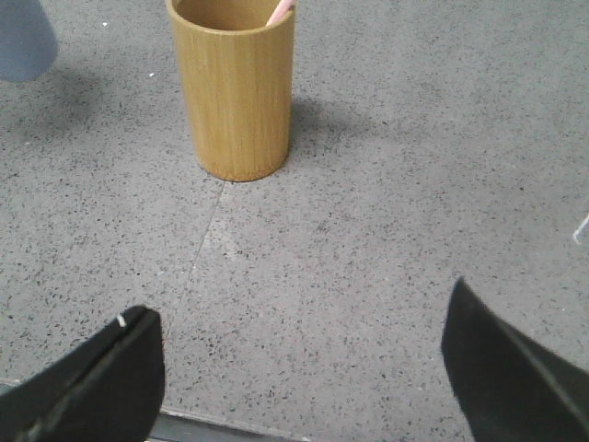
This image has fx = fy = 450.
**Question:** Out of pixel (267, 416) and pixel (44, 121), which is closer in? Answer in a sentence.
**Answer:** Between pixel (267, 416) and pixel (44, 121), the one more in the foreground is pixel (267, 416).

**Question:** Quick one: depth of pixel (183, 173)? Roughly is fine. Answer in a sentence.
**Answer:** The depth of pixel (183, 173) is 15 inches.

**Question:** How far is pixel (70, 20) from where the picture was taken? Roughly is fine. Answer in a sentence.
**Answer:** The camera's distance to pixel (70, 20) comes out to 20 inches.

